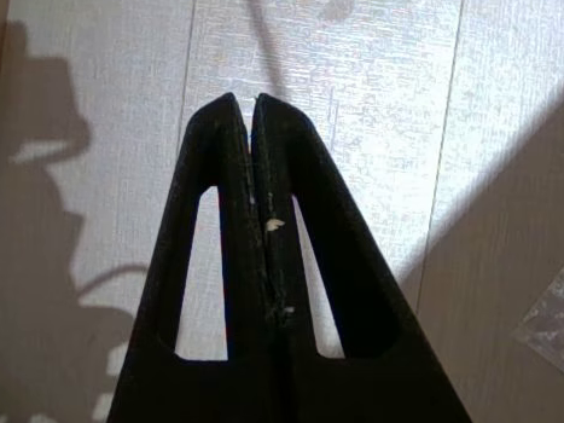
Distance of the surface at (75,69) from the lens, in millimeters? 562
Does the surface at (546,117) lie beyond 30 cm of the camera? yes
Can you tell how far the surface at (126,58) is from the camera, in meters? 0.565
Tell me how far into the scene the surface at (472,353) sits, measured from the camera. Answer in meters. 0.643
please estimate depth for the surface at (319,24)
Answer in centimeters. 57.9
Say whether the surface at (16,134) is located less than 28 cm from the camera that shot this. no
